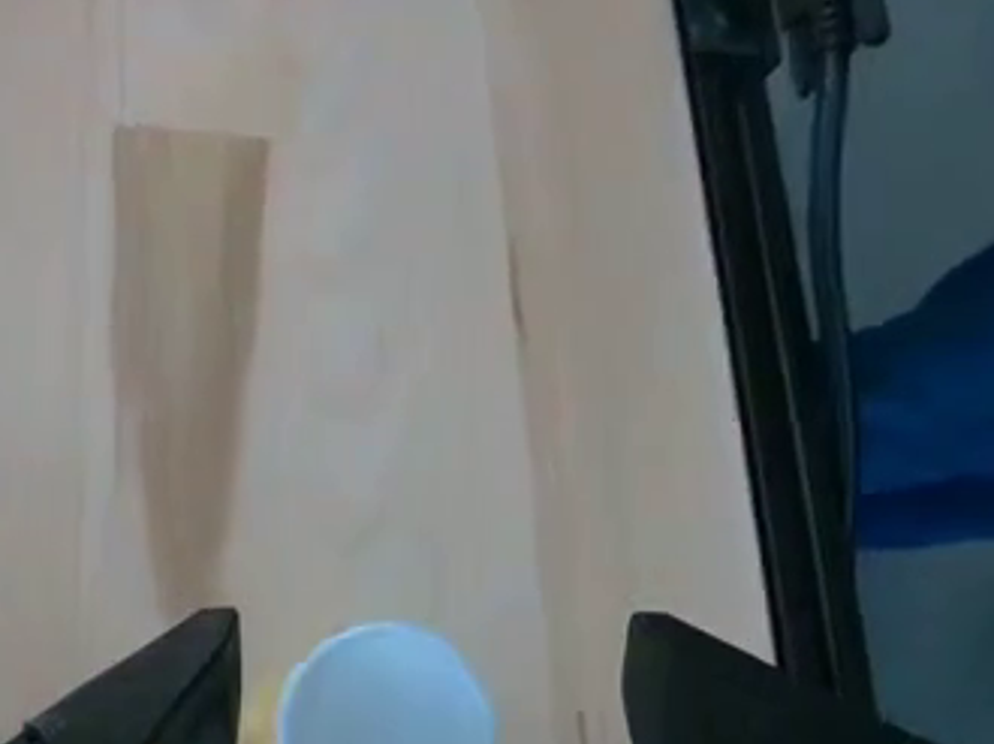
**Question:** What's the depth to the small yellow bottle, in inches? Tell me briefly.
**Answer:** About 4 in.

